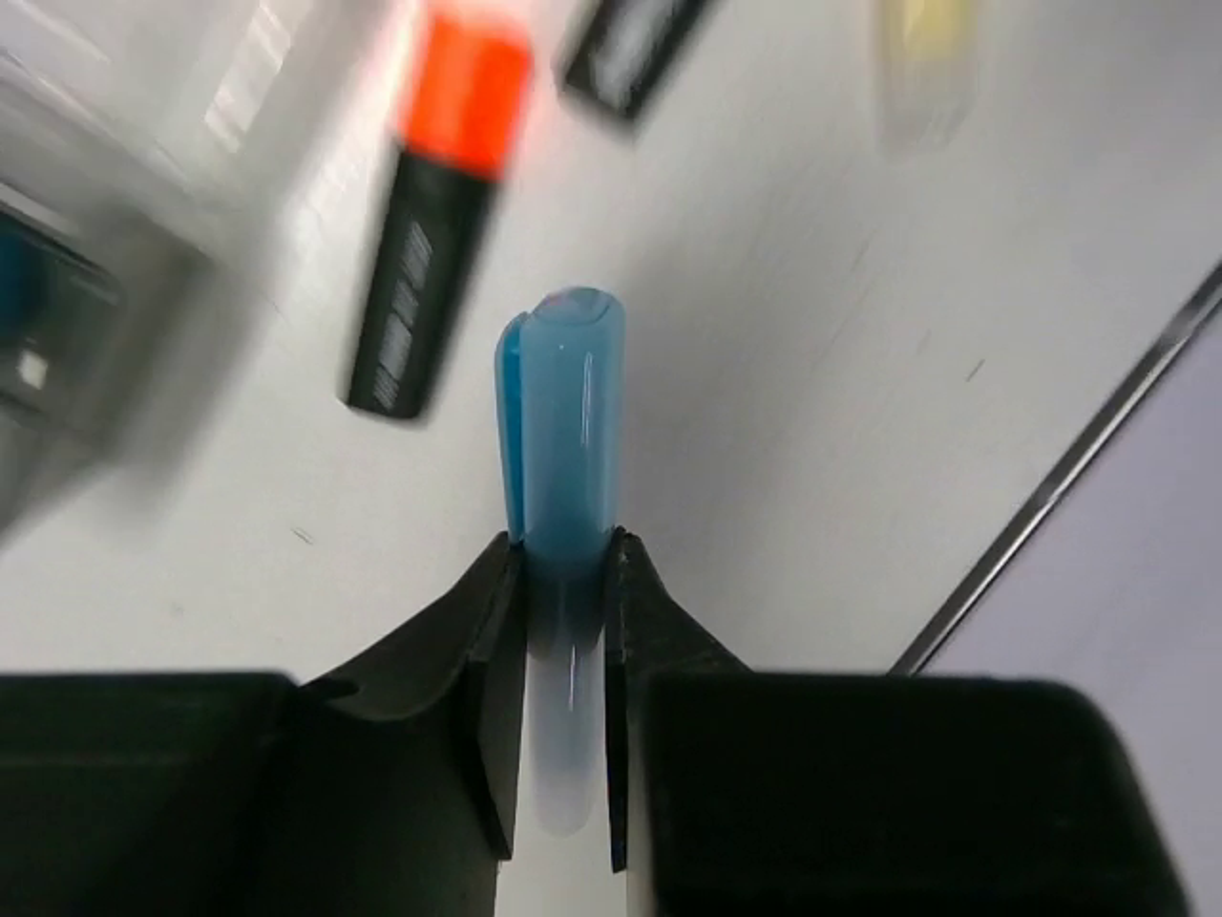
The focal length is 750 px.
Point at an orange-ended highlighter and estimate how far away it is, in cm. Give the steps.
Pixel: (455, 128)
Opposite edges: (390, 201), (482, 227)
Apparent size = √((482 − 390)² + (227 − 201)²) = 96 px
Real size ≈ 2.4 cm
Distance from the camera = focal length × real size / apparent size = 750 × 2.4 / 96 = 18.8 cm
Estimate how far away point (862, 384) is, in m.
0.237
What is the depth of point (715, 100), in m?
0.205
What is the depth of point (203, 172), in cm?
19.8
